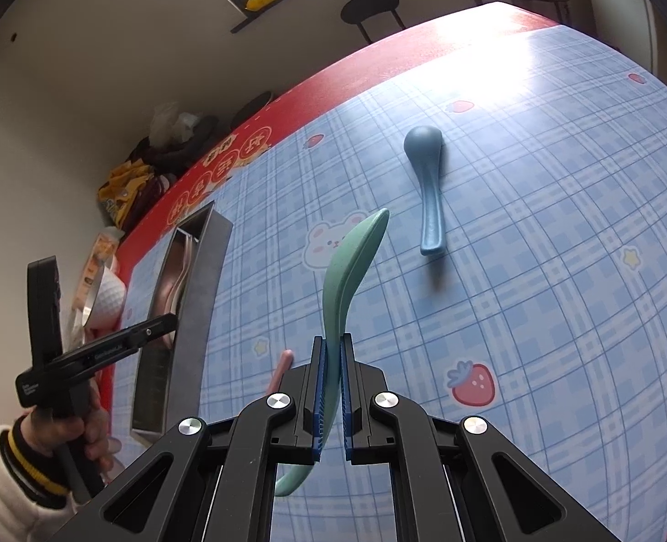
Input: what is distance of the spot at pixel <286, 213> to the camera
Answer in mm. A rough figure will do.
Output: 287 mm
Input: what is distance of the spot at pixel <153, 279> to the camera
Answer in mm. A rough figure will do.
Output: 426 mm
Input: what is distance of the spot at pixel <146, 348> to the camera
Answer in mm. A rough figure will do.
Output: 271 mm
